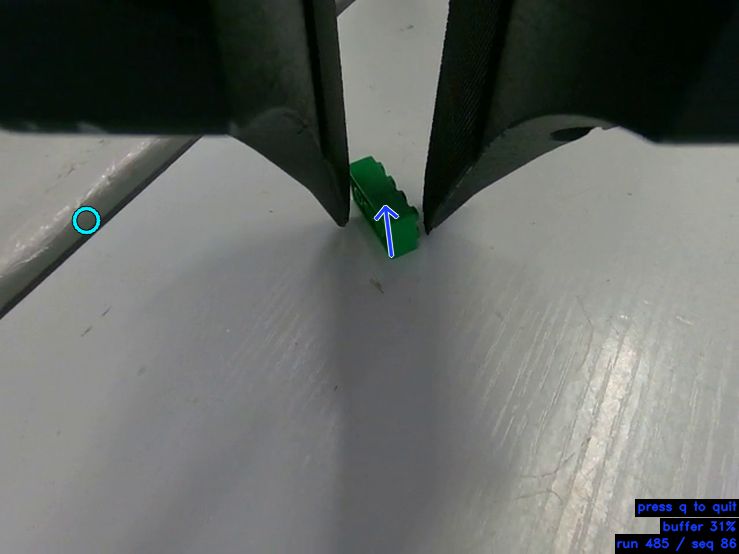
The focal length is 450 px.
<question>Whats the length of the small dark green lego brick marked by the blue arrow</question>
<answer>35 mm</answer>
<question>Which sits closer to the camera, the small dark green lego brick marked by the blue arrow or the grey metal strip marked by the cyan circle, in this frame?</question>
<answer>The small dark green lego brick</answer>
